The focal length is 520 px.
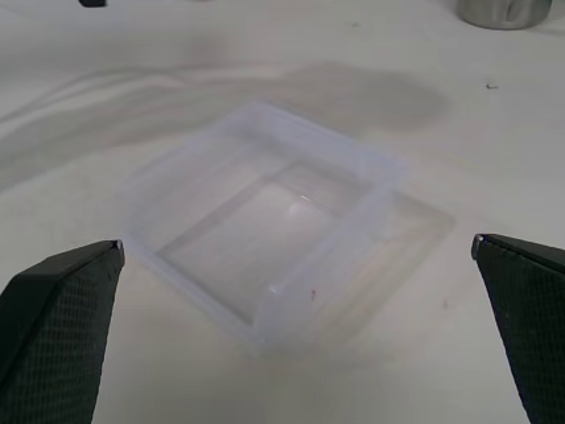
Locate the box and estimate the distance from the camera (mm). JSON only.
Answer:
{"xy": [265, 212], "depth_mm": 308}

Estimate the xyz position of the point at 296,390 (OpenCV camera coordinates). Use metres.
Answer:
(0.006, 0.075, 0.221)

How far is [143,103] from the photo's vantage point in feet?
1.32

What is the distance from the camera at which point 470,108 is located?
377 millimetres

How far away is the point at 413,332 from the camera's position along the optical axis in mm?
244

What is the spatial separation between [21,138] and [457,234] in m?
0.31

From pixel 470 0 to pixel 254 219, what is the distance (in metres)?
0.32

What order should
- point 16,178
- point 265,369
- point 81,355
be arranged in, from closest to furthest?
point 81,355 < point 265,369 < point 16,178

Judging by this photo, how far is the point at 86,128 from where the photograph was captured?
1.249 feet

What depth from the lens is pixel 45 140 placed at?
1.219ft

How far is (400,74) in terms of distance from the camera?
41.9cm

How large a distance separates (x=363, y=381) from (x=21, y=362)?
18.4 cm

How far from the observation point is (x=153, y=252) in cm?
28.6

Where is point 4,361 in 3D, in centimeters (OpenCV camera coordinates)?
(-3.2, 1.7, 5.9)

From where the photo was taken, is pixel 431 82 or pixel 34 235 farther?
pixel 431 82

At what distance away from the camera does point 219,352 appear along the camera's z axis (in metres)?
0.24

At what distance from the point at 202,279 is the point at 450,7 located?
1.296 feet

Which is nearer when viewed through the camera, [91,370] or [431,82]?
[91,370]
